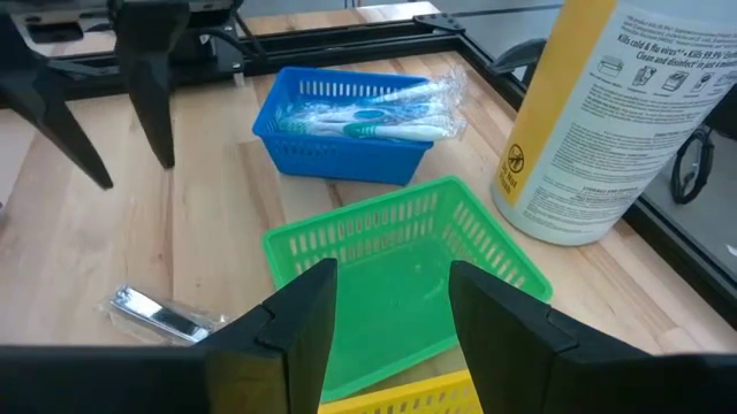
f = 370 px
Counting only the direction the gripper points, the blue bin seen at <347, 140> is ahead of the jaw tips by 22 cm.
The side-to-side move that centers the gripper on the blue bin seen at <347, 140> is 3 cm to the left.
